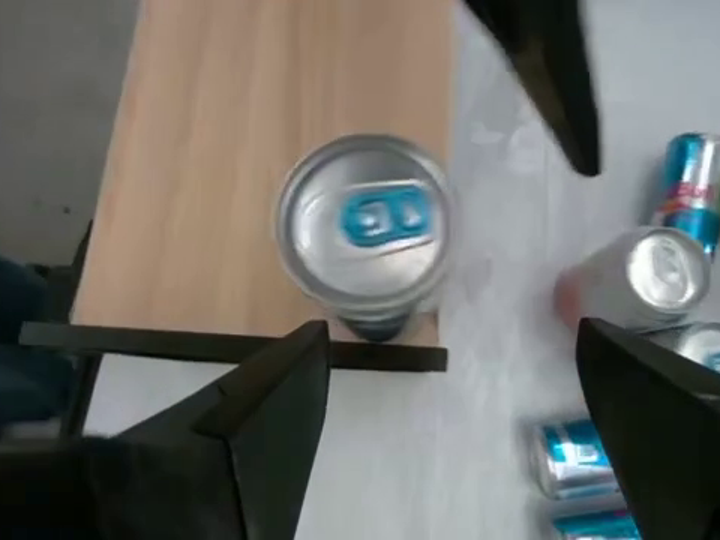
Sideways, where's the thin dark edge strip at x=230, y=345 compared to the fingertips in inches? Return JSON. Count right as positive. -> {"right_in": -3.7}
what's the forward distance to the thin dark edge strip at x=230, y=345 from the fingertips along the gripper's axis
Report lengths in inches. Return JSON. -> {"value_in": 4.0}
